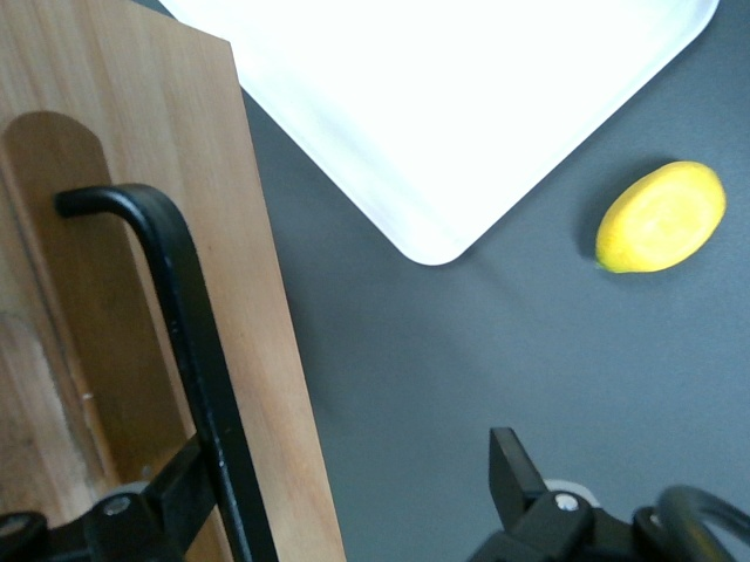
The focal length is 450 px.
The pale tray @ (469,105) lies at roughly 33.2 centimeters from the camera.
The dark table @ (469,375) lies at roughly 39.6 centimeters from the camera.
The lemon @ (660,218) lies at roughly 28.1 centimeters from the camera.
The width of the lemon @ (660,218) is 5.7 centimeters.
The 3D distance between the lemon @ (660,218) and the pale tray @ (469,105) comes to 15.1 centimeters.
